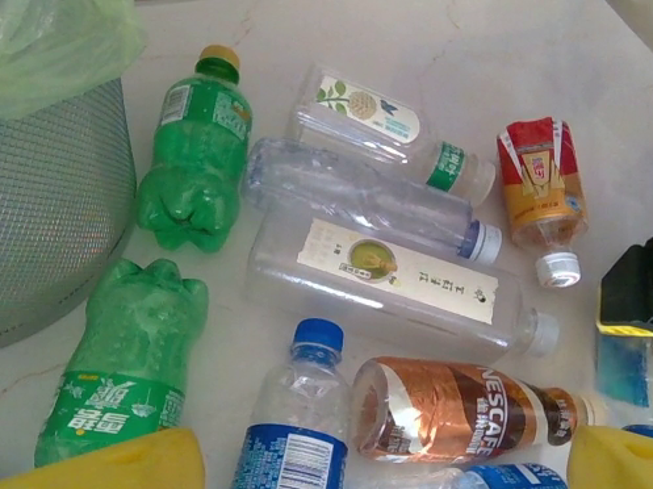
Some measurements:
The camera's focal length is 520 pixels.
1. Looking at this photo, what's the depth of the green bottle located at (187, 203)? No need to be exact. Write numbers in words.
thirty-one centimetres
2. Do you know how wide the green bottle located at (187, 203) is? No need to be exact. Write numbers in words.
six centimetres
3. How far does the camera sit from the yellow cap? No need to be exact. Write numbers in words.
thirty-eight centimetres
